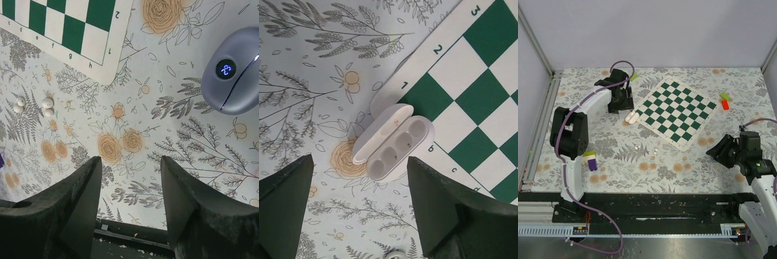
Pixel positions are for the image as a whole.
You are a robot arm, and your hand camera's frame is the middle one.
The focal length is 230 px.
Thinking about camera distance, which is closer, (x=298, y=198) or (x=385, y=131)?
(x=298, y=198)

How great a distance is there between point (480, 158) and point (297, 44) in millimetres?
195

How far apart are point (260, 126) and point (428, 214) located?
0.471 ft

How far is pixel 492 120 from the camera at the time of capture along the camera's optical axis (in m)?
0.222

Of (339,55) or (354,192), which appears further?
(354,192)

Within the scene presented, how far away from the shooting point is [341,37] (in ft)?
0.537

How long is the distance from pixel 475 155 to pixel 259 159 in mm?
198

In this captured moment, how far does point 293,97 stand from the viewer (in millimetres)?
172

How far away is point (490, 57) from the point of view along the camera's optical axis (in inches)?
7.75

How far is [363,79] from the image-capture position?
0.179m

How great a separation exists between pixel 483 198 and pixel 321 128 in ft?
0.446

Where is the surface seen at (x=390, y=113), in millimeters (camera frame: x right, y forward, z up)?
(1, 180, 13)

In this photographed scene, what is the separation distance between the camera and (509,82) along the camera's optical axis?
21.0 centimetres

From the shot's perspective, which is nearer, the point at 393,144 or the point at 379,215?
the point at 393,144

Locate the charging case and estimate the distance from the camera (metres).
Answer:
[392,143], 0.187 metres

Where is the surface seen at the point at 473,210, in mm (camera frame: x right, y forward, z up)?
(24, 68, -23)

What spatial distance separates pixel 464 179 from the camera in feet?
0.800

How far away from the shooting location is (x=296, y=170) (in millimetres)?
110
